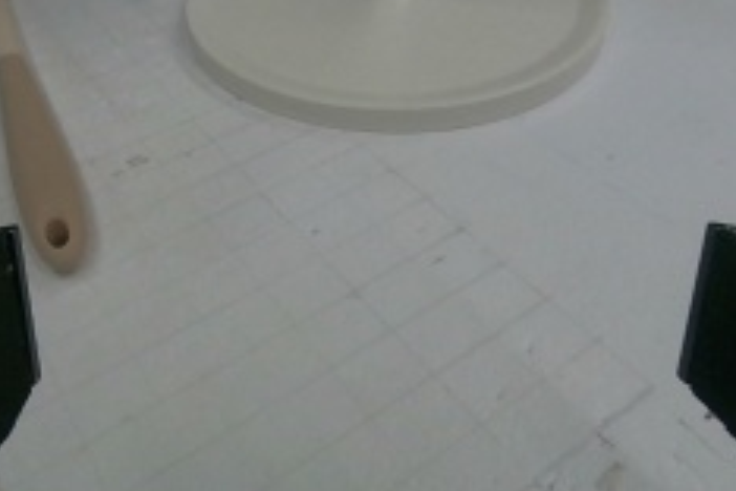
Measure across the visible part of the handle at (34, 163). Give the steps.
Physical size ≈ 2.3 cm
Opposite edges: (10, 168), (72, 156)
Apparent size = sqrt((72 - 10)^2 + (168 - 156)^2) = 63 px
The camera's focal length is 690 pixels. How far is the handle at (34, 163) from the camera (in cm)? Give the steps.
Distance = focal length * physical size / apparent size = 690 * 2.3 / 63 = 25.2 cm
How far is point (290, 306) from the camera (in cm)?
22.2
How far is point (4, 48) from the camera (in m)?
0.33
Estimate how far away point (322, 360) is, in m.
0.21
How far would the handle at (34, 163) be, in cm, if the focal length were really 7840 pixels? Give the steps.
Distance = focal length * physical size / apparent size = 7840 * 2.3 / 63 = 286.2 cm
